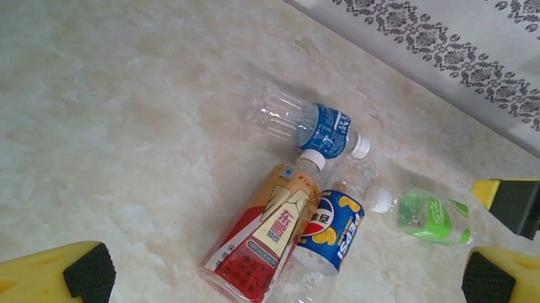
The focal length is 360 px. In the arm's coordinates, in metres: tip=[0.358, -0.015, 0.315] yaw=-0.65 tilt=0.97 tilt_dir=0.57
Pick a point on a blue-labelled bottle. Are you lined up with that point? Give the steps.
Blue-labelled bottle: at (313, 126)
Where the gripper would land if lowered straight down: (142, 285)
Offset right in the picture ≈ 0.154 m
Offset up in the picture ≈ 0.174 m
Picture right, in the arm's axes = (cos(yaw), sin(yaw)) = (cos(-0.65), sin(-0.65)) = (0.796, -0.605)
Picture up, in the arm's axes = (-sin(yaw), cos(yaw)) = (0.605, 0.796)
Move = offset right * picture right + offset up * picture up = 0.154 * (0.796, -0.605) + 0.174 * (0.605, 0.796) = (0.228, 0.045) m
Goal = tip + move = (0.358, -0.015) + (0.228, 0.045) = (0.586, 0.030) m
Length of the move = sqrt(0.228^2 + 0.045^2) = 0.232 m
Lined up (within 0.02 m)? 0.232 >= 0.02, so no
